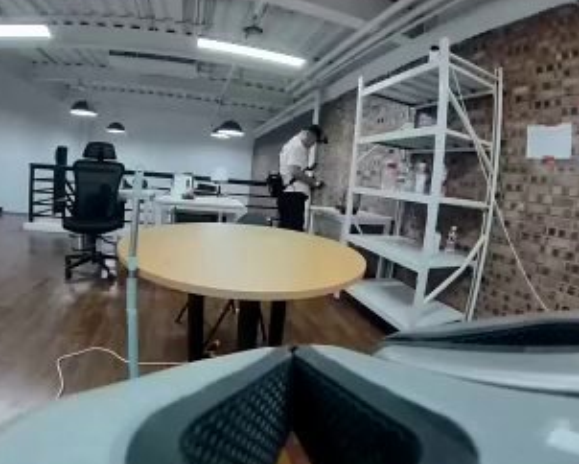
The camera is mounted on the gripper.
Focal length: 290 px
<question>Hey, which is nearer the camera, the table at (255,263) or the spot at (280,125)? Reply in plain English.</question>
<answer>In this photo, of the table at (255,263) and the spot at (280,125), the one closer to the camera is the table at (255,263).</answer>
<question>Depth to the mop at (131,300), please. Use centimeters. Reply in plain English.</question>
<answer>Looking through the camera, the mop at (131,300) is about 73.0 cm away.</answer>
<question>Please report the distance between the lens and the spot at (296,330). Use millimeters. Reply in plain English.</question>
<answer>The spot at (296,330) sits 1850 mm from the camera.</answer>
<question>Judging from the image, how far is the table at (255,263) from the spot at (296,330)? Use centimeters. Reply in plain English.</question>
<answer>Straight-line distance, the table at (255,263) to the spot at (296,330): 105.6 cm.</answer>
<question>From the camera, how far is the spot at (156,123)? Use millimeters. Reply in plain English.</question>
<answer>The camera sees the spot at (156,123) at a depth of 5023 mm.</answer>
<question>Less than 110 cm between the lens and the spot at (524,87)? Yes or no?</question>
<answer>No.</answer>
